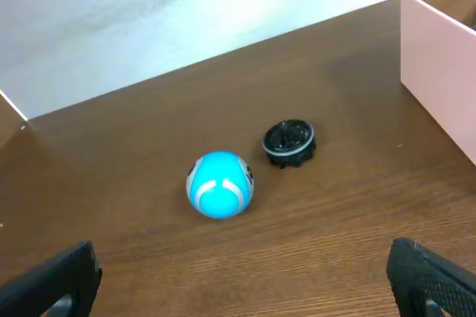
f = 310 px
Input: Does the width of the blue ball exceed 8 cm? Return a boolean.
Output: False
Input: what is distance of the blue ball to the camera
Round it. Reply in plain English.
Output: The range from the camera to the blue ball is 25 cm.
